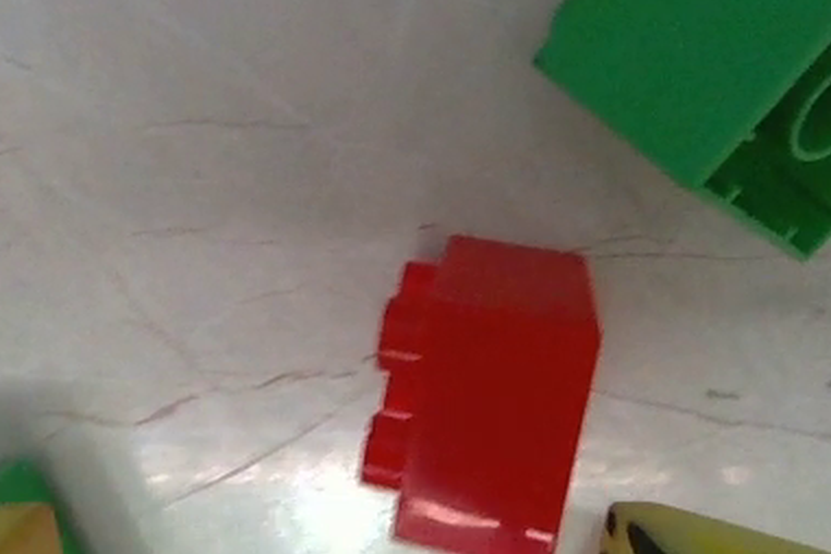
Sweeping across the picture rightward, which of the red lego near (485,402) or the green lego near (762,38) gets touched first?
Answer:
the red lego
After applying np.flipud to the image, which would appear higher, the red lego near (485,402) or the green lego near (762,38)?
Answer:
the red lego
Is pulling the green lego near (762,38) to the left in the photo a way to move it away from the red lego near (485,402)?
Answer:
no
